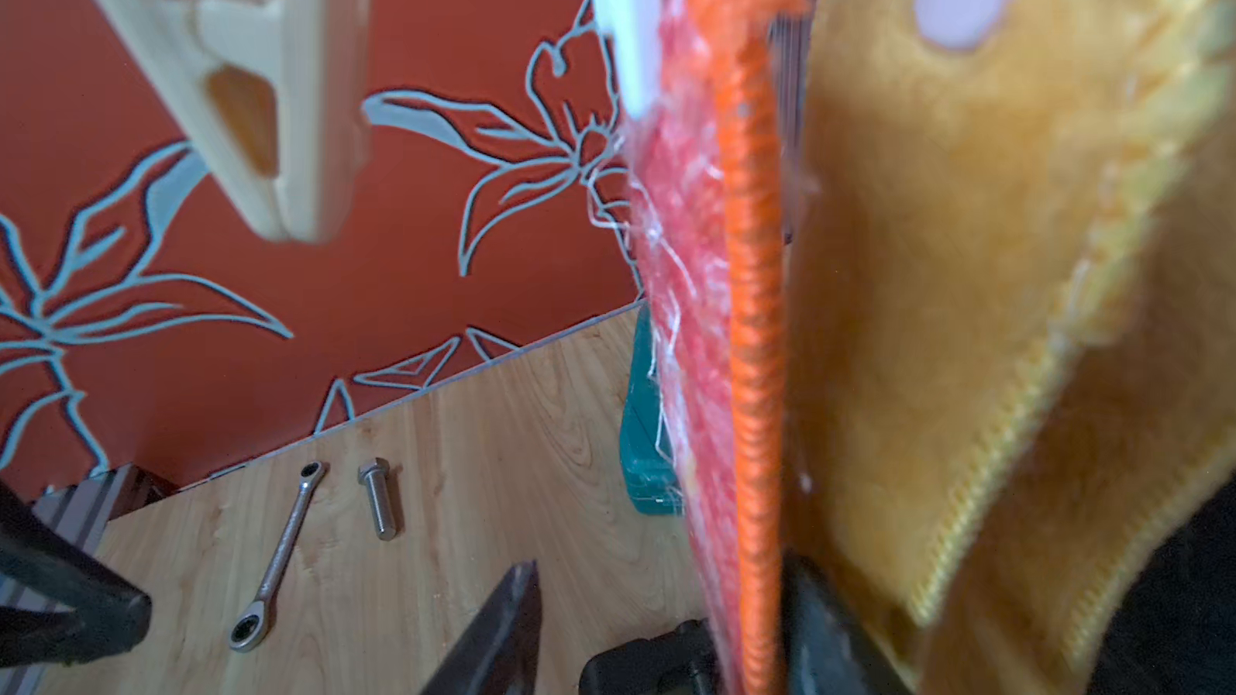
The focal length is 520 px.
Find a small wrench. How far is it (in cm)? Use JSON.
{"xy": [249, 628], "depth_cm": 35.1}
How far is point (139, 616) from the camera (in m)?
0.149
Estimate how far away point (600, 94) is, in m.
0.510
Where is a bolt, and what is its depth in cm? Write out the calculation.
Location: (373, 473)
Endpoints: (371, 460), (383, 540)
Size in pixels = sqrt((383 - 371)**2 + (540 - 460)**2) = 81 px
True size ~ 6.4 cm
Distance from the camera = focal length * true size / size in pixels = 520 * 6.4 / 81 = 41.1 cm
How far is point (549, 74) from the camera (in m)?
0.482
